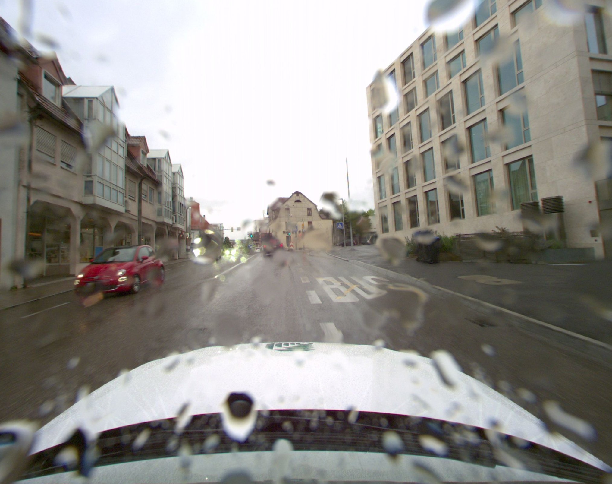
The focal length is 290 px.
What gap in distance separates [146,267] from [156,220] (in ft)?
52.3

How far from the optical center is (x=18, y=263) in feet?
32.7

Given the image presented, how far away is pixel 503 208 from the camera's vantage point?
68.2 ft

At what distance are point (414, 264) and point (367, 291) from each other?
16.6 ft

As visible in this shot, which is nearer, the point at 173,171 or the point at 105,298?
the point at 105,298

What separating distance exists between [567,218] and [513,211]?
3.19 meters

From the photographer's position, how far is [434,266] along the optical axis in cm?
1113

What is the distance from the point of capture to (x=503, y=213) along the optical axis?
20.8m

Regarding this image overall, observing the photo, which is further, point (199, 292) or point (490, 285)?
point (199, 292)

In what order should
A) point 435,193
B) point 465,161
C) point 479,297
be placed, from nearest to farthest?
point 479,297 < point 465,161 < point 435,193

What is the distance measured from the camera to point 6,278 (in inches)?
372

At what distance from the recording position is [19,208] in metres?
10.1

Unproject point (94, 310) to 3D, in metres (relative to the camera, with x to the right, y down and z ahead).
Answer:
(-6.18, 1.96, 8.14)

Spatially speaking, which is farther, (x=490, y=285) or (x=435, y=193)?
(x=435, y=193)

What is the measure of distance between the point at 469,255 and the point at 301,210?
5257 cm

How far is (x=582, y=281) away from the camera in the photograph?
7175 mm

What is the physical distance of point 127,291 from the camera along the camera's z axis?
859 centimetres

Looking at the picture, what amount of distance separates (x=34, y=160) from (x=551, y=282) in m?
17.2

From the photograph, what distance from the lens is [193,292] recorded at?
26.8 ft

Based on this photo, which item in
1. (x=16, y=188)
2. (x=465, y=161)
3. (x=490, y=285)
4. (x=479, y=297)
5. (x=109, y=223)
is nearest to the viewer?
(x=479, y=297)

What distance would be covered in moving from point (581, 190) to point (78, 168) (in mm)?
25799

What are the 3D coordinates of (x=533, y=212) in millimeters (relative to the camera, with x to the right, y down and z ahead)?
(12965, -1720, 17778)

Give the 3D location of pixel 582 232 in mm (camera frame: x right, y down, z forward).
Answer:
(14515, -521, 16597)
